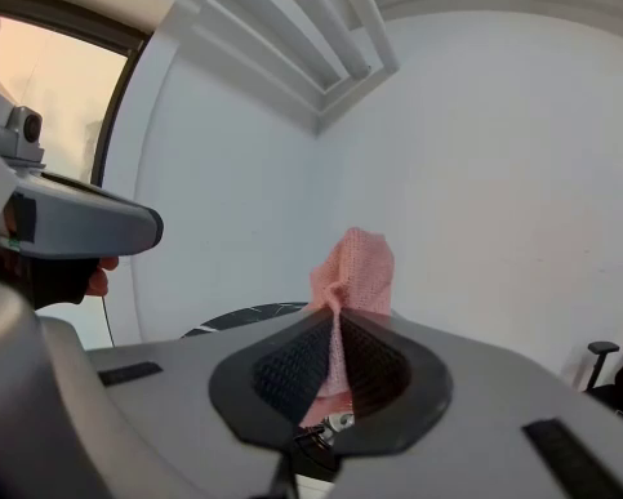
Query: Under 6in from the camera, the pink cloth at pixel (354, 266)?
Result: Yes
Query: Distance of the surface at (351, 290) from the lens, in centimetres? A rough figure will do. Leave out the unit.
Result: 11
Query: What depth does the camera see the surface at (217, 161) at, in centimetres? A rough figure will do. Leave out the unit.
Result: 75
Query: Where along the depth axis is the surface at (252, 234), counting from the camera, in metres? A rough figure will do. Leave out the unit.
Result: 0.98
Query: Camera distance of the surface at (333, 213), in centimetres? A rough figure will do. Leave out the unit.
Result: 115
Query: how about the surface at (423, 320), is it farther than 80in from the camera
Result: No
